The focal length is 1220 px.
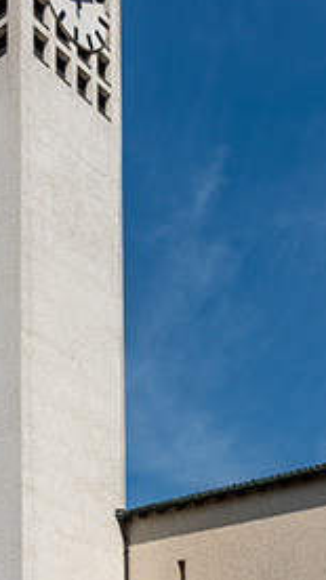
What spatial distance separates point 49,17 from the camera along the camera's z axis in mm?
39849

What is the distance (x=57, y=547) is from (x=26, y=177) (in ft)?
36.0

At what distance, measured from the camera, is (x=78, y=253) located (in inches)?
1503

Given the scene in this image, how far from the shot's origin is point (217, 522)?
33759mm

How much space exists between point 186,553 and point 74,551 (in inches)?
126

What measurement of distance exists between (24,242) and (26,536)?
8633mm

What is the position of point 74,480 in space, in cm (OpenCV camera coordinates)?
(-259, 559, 3544)

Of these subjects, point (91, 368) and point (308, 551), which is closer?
point (308, 551)

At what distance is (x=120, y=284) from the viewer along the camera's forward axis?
131 ft

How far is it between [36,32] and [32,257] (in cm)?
782

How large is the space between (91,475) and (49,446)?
227 cm

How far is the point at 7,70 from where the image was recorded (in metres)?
37.9

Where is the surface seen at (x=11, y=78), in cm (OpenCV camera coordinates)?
(-465, -646, 3762)

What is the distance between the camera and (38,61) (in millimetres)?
38569

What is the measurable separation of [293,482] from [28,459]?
7.42m

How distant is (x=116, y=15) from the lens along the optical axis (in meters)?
44.1

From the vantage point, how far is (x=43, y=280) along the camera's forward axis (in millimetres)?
36238

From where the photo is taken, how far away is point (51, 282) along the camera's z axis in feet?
120

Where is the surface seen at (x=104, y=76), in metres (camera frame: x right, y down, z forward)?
(-2.04, -7.36, 42.49)
